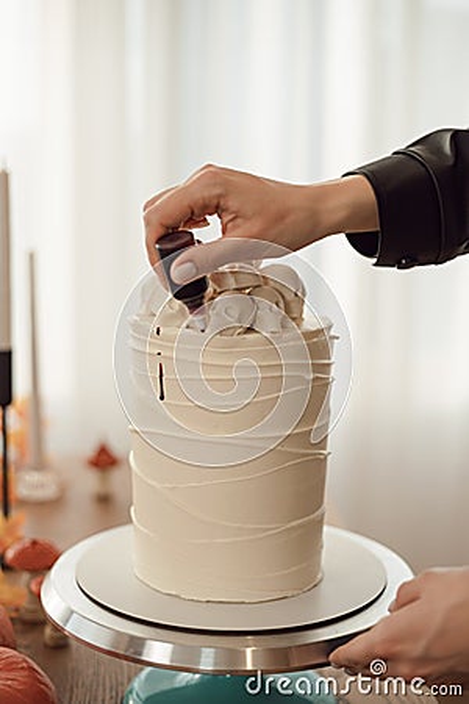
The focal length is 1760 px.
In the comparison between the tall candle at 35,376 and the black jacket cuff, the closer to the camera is the black jacket cuff.
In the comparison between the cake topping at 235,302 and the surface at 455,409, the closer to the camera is the cake topping at 235,302.
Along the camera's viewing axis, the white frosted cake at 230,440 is 1.24 metres out.
